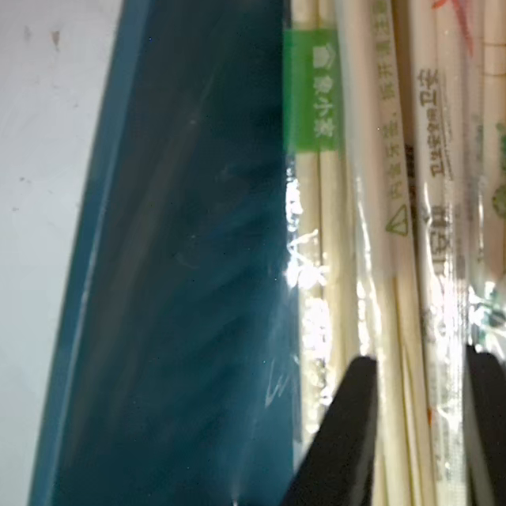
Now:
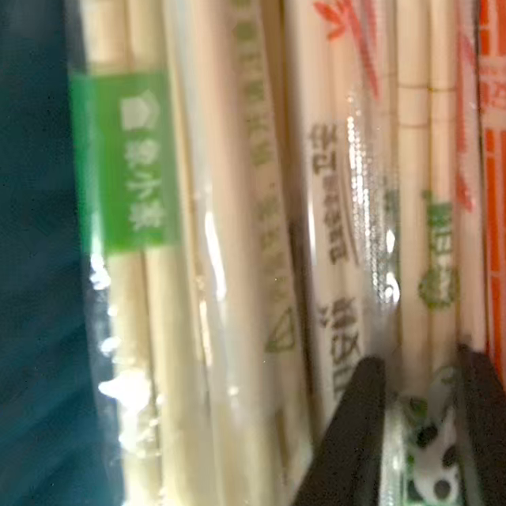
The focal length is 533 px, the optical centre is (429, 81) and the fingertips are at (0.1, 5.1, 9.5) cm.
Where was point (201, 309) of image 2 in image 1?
[352, 195]
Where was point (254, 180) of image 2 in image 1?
[382, 109]
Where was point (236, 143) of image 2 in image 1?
[371, 82]
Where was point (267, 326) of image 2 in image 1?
[388, 214]
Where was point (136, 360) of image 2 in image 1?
[311, 227]
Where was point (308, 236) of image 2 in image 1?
[417, 153]
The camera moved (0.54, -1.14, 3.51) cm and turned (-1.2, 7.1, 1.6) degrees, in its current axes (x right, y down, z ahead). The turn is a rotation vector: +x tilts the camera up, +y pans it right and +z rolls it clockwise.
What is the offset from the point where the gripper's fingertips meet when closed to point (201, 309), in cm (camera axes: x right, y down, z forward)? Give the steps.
Match in image 1: (352, 195)
Lens distortion: small
Without the rotation = (352, 195) rotated by (1.2, -7.1, -1.6) degrees = (287, 189)
Disparity in y = 189 - 309 = -120 px
Pixels from centre = 189 - 81 = 108 px
Depth = (focal length * move down - pixels from centre * move ahead) / disparity = (533 * (-1.14) - 108 * 3.51) / (-120) = (-607.62 - 379.08) / (-120) = -986.7 / (-120) = 8.2 cm
Right of the camera ~ -3.5 cm
Down from the camera ~ 3.3 cm
From the fingertips = (right, down, depth) - fingertips = (-3.5, 3.3, 8.2) - (0.1, 5.1, 9.5) = (-3.6, -1.8, -1.3) cm
Between the fingers? no
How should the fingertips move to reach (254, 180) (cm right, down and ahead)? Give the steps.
Match in image 1: (382, 109)
Lens distortion: small
Without the rotation = (382, 109) rotated by (1.2, -7.1, -1.6) degrees = (315, 100)
Disparity in y = 100 - 180 = -80 px
Pixels from centre = 100 - 81 = 19 px
Depth = (focal length * move down - pixels from centre * move ahead) / disparity = (533 * (-1.14) - 19 * 3.51) / (-80) = (-607.62 - 66.69) / (-80) = -674.31 / (-80) = 8.4 cm
Right of the camera = (x - centre x) * depth / focal length = (254 - 429) * 8.4 / 533 = -2.8 cm
Down from the camera = (y - centre y) * depth / focal length = (180 - 81) * 8.4 / 533 = 1.6 cm
From the fingertips = (right, down, depth) - fingertips = (-2.8, 1.6, 8.4) - (0.1, 5.1, 9.5) = (-2.9, -3.5, -1.1) cm
Between the fingers? no
